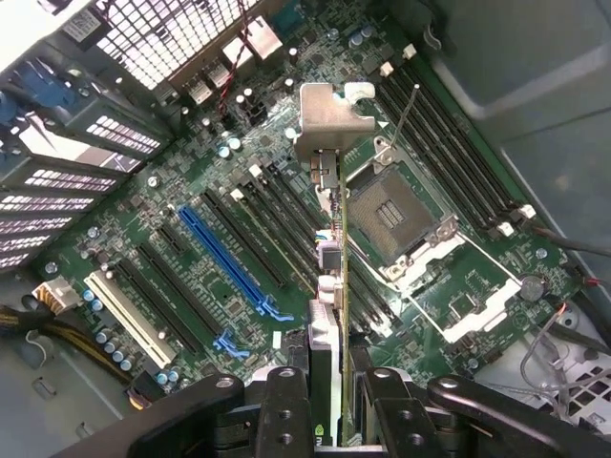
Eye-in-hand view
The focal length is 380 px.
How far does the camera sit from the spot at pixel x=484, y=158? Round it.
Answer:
28 cm.
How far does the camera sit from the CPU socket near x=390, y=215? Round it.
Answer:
28 cm.
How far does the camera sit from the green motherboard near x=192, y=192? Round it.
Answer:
28 cm.
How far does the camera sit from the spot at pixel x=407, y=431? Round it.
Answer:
8 cm.
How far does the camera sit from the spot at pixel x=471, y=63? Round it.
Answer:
24 cm.
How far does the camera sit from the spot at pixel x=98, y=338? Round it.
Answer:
27 cm.
